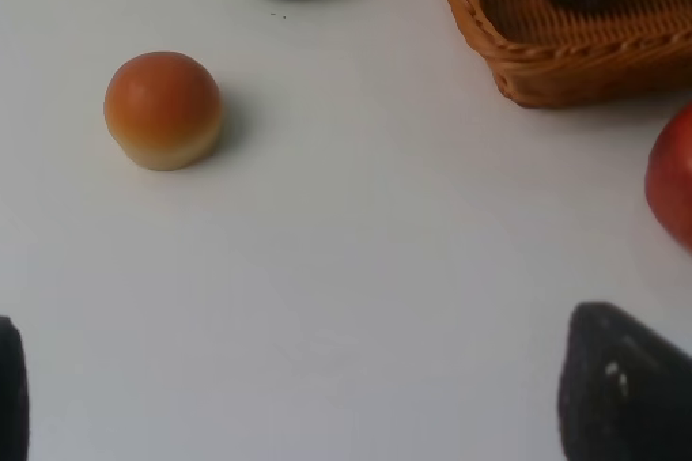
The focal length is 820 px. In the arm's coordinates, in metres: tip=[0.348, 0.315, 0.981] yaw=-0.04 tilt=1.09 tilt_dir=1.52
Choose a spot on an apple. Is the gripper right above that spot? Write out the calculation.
Apple: at (669, 172)
Spot straight below the gripper: below the image
Error right in the image ≈ 0.195 m
Error up in the image ≈ 0.181 m
Image right, in the arm's axes = (cos(yaw), sin(yaw)) = (cos(-0.04), sin(-0.04)) = (0.999, -0.040)
Image up, in the arm's axes = (-sin(yaw), cos(yaw)) = (0.040, 0.999)
Move = error right × image right + error up × image up = 0.195 × (0.999, -0.040) + 0.181 × (0.040, 0.999) = (0.202, 0.173) m
Target = tip + move = (0.348, 0.315) + (0.202, 0.173) = (0.550, 0.488) m
Length of the move = √(0.202² + 0.173²) = 0.266 m
Lined up (within 0.02 m)? 0.266 ≥ 0.02, so no
